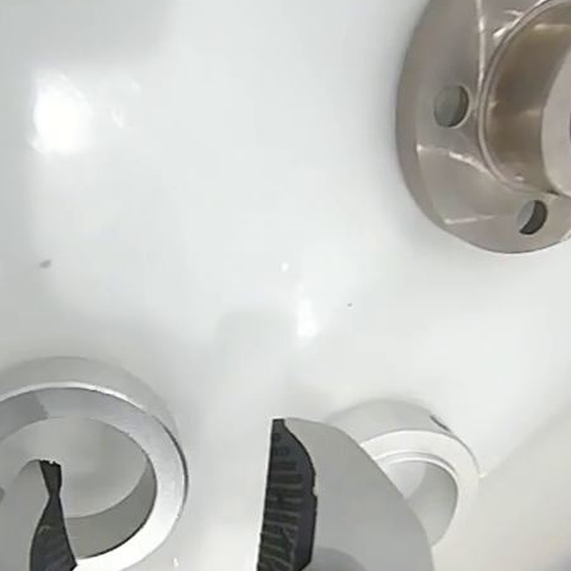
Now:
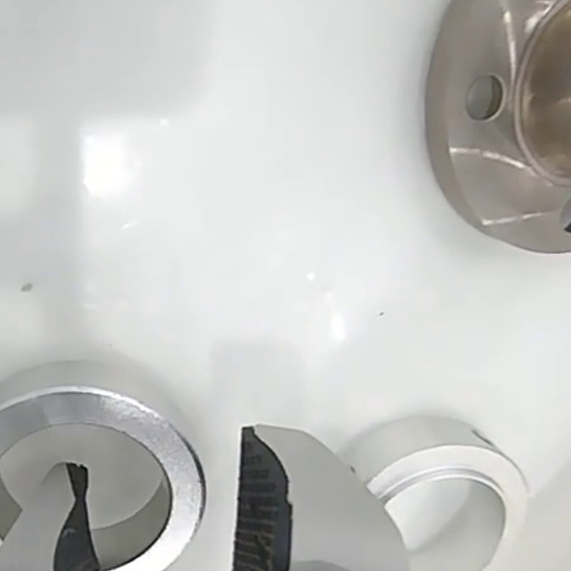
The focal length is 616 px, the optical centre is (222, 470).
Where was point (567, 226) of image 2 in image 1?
[523, 228]
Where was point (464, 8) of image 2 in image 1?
[438, 15]
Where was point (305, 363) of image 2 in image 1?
[278, 349]
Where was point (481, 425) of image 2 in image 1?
[438, 411]
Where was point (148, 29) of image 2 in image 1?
[138, 26]
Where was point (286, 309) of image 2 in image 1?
[262, 297]
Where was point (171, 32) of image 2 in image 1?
[160, 30]
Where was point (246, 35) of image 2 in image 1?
[231, 35]
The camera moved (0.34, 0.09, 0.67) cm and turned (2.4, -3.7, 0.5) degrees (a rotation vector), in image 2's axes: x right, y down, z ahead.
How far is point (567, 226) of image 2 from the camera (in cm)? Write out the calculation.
Same point in image 1: (523, 228)
Lens distortion: too large to triangulate
Depth by eye ~ 10.9 cm
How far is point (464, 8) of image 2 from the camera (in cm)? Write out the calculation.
Same point in image 1: (438, 15)
Lens distortion: too large to triangulate
Depth by eye ~ 8.5 cm
